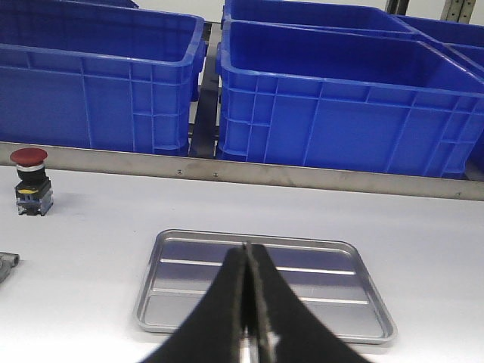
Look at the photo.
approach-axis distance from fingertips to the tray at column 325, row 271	253 millimetres
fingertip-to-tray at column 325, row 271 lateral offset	90 millimetres to the right
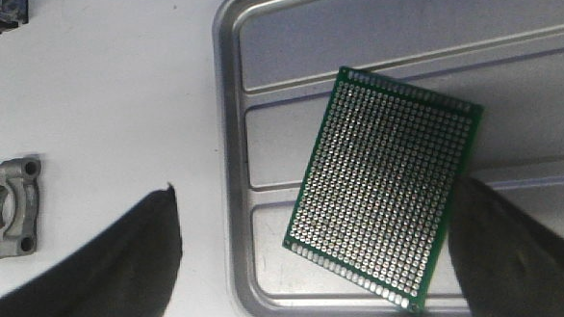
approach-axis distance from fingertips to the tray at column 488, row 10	87 millimetres
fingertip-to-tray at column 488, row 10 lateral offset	68 millimetres to the right
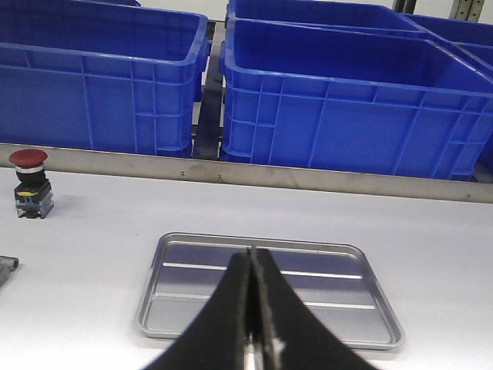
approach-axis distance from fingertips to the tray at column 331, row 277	251 millimetres
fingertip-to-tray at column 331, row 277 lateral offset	90 millimetres to the right
